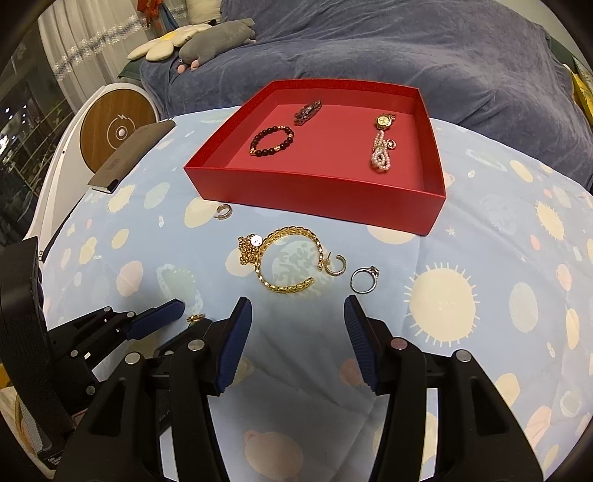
Q1. Tell me which of the point at 436,255 and the point at 139,166 is more distant from the lens. Tell me briefly.
A1. The point at 139,166.

Q2. Find the depth of the point at 363,106. Tell me briefly.
A2. Somewhere near 31 centimeters.

Q3. What depth would a depth sensor at the camera report for the point at 291,342? Tell me briefly.
A3. The point at 291,342 sits about 15 centimeters away.

Q4. For this image, determine the depth of the point at 336,194. Tell me briefly.
A4. Approximately 17 centimeters.

Q5. So how far away from us is the point at 268,249 in this picture? Tell me briefly.
A5. The point at 268,249 sits about 20 centimeters away.

